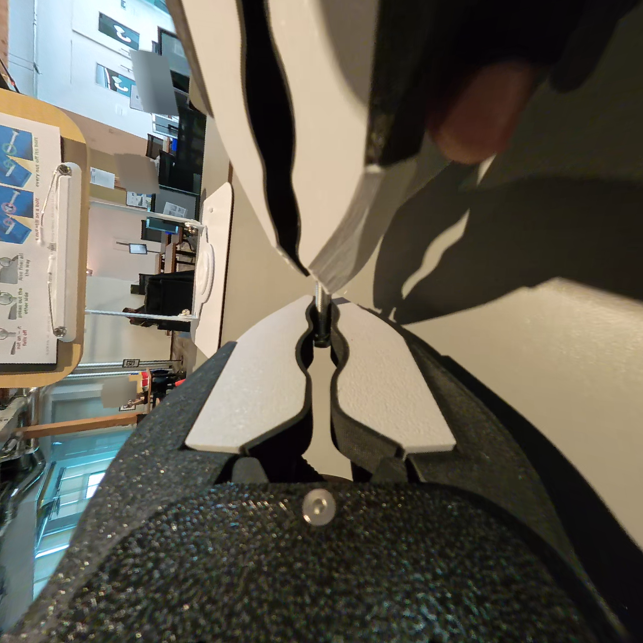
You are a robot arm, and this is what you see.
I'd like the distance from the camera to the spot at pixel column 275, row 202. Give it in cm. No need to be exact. 9 centimeters.
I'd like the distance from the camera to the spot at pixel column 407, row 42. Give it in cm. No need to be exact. 4 centimeters.
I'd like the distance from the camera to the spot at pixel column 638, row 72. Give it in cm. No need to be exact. 7 centimeters.
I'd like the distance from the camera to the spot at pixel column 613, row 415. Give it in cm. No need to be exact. 7 centimeters.
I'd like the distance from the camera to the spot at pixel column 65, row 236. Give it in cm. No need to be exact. 32 centimeters.
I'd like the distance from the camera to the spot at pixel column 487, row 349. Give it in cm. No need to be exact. 9 centimeters.
